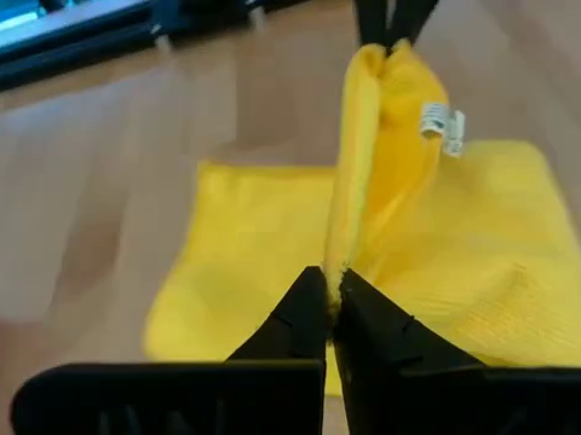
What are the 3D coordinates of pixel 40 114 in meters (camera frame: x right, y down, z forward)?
(-0.273, -0.113, 0.430)

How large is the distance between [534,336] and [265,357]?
17.4 cm

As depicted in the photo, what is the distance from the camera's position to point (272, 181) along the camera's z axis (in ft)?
0.94

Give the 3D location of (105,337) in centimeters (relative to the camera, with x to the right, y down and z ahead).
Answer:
(-11.9, 7.8, 25.2)

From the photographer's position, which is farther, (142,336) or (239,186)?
(239,186)

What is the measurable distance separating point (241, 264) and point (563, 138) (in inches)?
8.91

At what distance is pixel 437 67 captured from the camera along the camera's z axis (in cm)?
31.9

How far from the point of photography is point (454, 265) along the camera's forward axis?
205 millimetres

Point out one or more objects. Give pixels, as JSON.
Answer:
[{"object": "yellow towel", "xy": [391, 255]}]

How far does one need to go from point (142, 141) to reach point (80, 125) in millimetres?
91

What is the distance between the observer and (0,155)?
0.40 meters

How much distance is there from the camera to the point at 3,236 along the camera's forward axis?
1.091 feet

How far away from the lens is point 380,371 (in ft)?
0.21

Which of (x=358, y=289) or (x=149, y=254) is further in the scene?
(x=149, y=254)

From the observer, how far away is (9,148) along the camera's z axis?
40.7 centimetres

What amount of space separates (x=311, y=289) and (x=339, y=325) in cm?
1.1

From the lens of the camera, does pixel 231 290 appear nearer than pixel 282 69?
Yes

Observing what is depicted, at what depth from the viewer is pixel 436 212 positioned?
230mm
